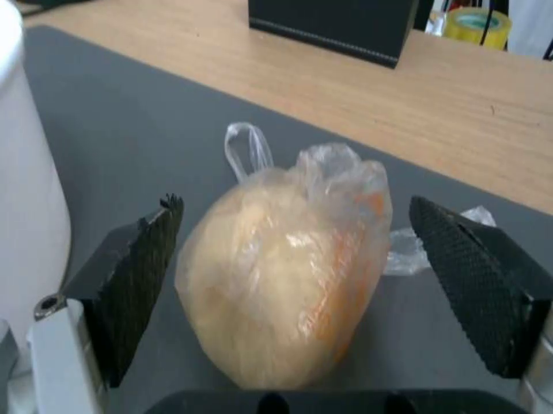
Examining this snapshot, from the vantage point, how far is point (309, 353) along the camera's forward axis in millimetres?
100

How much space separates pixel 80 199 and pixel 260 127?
0.451 ft

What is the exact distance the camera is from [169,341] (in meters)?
0.138

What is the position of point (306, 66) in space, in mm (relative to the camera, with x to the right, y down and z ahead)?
(31, -115, 304)

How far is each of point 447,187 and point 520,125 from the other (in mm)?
115

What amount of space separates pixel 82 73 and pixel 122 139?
0.115m

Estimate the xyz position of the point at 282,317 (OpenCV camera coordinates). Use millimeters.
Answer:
(2, 30, 100)

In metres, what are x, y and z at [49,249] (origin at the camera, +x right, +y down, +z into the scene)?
(-0.117, 0.017, 0.141)

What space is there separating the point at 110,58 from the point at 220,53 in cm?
12.0

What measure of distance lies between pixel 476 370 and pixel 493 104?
221 mm

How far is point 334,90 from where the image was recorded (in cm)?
27.6

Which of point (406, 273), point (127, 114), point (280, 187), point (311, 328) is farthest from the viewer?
point (127, 114)

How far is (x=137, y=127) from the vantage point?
0.774ft

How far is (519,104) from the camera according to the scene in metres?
0.269

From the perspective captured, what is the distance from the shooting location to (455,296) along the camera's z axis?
0.314 feet

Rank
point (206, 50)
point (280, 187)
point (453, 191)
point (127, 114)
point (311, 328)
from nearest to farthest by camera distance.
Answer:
point (311, 328) < point (280, 187) < point (453, 191) < point (127, 114) < point (206, 50)

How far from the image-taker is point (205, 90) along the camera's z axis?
0.269m

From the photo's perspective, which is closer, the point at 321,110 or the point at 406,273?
the point at 406,273

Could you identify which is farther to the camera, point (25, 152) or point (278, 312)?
point (25, 152)

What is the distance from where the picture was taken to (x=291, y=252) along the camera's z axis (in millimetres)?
105

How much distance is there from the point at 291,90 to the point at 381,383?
8.29 inches

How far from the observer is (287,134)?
23.2 centimetres

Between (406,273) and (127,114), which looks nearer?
(406,273)
